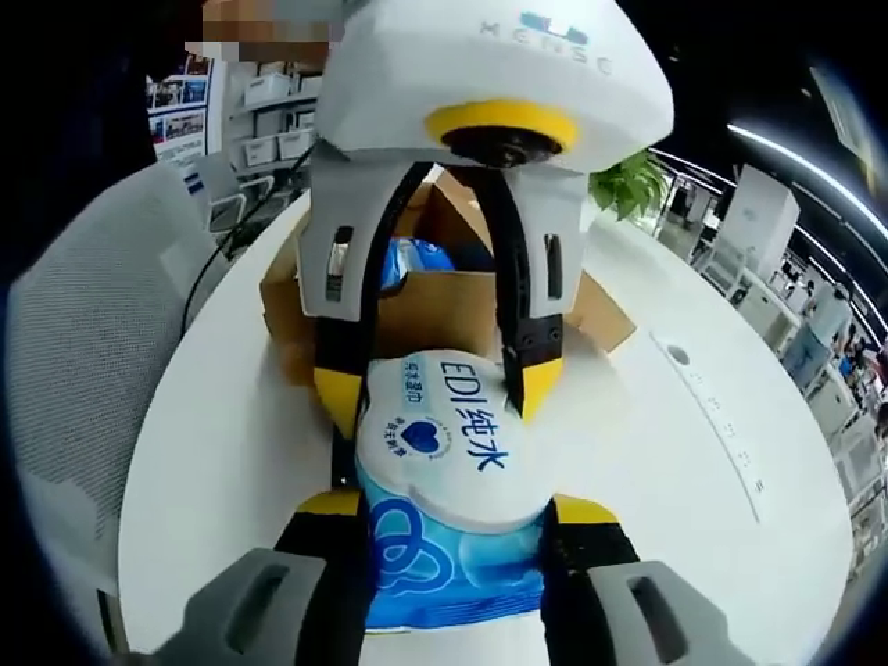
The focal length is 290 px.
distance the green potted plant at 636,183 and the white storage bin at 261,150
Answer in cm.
252.5 cm.

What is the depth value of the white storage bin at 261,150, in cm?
148.1 cm.

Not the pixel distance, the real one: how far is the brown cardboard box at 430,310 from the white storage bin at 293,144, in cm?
242.7 cm.

